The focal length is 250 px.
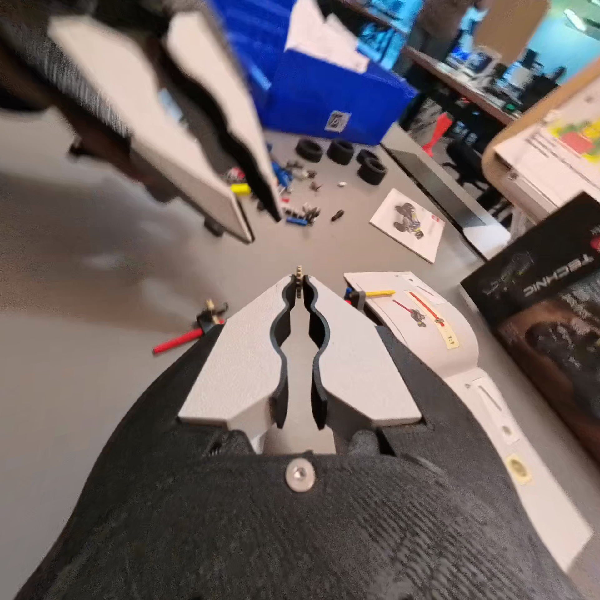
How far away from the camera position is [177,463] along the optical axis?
5.5cm

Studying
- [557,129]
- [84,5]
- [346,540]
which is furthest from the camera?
[557,129]

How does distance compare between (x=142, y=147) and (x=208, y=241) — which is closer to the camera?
(x=142, y=147)

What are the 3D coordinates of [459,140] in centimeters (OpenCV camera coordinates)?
(120.3, -120.0, 189.8)

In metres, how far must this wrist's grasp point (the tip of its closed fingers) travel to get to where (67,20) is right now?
0.137

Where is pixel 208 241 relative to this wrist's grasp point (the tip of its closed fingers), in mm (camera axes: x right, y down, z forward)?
(-83, -39, 78)

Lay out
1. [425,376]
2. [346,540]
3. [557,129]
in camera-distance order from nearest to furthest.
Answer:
[346,540] < [425,376] < [557,129]

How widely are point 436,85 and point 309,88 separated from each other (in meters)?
1.957

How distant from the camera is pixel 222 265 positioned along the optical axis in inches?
8.71

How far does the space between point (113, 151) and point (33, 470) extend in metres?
0.157

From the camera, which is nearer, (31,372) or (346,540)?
(346,540)

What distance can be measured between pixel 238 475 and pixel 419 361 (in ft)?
0.199

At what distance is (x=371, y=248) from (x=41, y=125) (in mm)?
357

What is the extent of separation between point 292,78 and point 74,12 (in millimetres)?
328

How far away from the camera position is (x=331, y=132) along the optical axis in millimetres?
456

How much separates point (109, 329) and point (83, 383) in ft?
0.113

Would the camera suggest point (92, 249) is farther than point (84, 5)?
Yes

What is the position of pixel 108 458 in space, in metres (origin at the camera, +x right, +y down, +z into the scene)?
(-0.042, 0.035, 0.056)

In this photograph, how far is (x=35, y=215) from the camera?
0.612ft

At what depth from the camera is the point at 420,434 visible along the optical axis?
6.0 centimetres

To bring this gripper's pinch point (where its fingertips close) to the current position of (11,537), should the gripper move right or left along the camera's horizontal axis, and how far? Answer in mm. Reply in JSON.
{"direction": "left", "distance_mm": 120}

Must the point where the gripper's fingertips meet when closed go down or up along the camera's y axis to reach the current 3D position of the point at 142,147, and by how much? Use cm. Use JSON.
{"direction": "up", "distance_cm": 4.9}

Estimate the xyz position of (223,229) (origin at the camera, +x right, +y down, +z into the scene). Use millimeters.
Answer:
(-40, -37, 133)

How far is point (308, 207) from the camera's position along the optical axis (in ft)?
1.018

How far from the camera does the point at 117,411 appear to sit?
14.0cm

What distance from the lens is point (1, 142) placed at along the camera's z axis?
0.211 meters

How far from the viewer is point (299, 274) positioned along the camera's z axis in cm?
14.7
